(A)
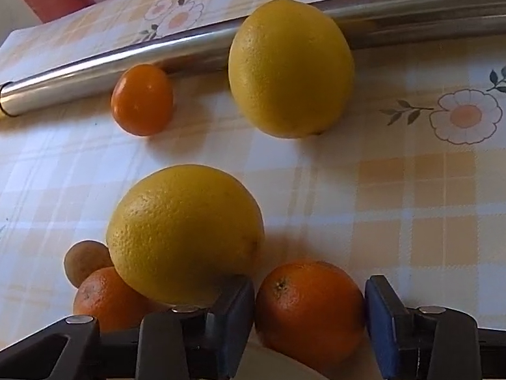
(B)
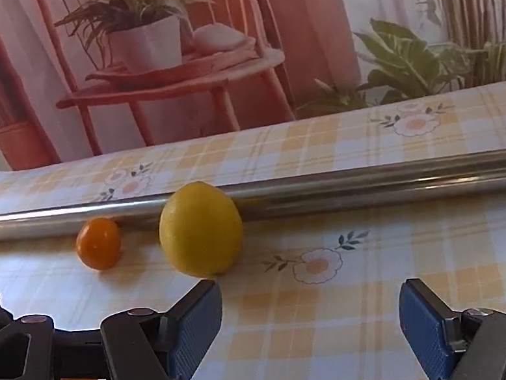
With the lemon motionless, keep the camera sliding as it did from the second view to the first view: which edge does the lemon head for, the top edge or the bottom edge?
the top edge
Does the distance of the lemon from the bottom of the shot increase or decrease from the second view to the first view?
increase
